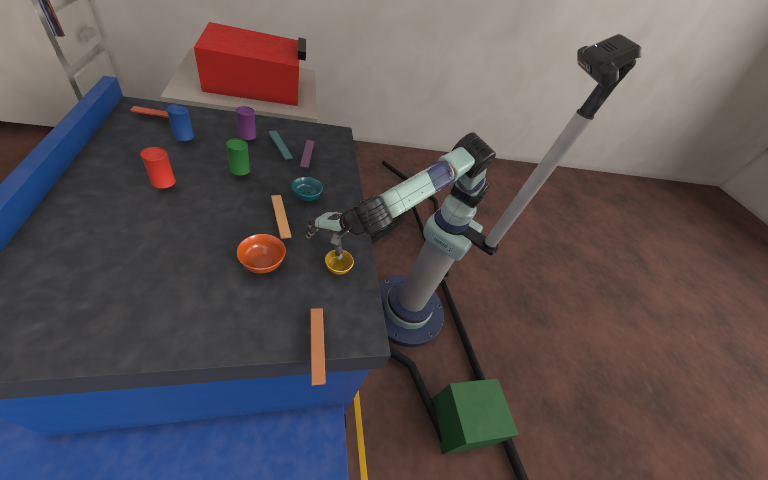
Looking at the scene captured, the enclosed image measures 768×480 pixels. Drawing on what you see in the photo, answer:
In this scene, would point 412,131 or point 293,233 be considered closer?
point 293,233

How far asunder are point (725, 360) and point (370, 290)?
10.144 feet

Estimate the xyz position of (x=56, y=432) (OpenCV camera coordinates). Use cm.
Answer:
(-94.4, 55.5, 90.8)

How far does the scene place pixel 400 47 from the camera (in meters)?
2.577

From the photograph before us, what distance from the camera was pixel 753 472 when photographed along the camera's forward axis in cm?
182.9

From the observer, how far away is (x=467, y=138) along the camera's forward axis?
0.883m

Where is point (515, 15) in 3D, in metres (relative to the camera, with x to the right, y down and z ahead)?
(1.057, -1.804, 2.533)

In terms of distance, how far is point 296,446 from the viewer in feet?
3.439

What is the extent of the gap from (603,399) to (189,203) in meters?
2.396

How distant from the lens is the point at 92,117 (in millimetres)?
1023

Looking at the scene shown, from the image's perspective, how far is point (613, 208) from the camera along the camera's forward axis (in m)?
3.501

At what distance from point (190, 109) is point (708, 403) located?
341.1 centimetres

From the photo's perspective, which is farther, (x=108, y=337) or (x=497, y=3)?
(x=497, y=3)

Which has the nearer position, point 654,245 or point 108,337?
point 108,337

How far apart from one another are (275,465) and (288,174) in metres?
0.961

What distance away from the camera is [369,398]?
1.597m

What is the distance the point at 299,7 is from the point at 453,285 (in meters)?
2.279

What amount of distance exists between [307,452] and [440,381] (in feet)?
2.959

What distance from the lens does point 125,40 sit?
2257 mm

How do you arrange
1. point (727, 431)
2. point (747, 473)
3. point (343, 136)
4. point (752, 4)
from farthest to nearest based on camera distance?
1. point (752, 4)
2. point (727, 431)
3. point (747, 473)
4. point (343, 136)

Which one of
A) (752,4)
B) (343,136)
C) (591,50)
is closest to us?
(591,50)

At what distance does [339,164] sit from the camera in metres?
1.242

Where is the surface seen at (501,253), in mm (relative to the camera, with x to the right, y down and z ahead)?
(955, 110, 2562)
